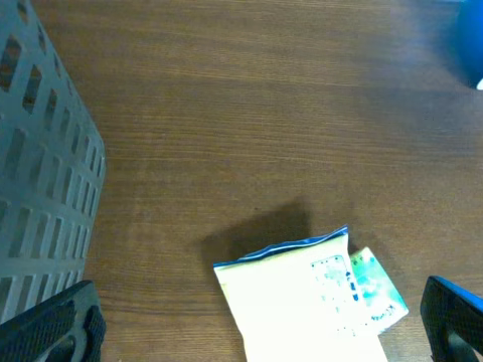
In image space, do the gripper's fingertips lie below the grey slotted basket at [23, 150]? Yes
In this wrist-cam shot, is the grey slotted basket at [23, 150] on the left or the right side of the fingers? Left
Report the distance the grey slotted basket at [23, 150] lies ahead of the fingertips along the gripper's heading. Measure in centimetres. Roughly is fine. ~10 cm
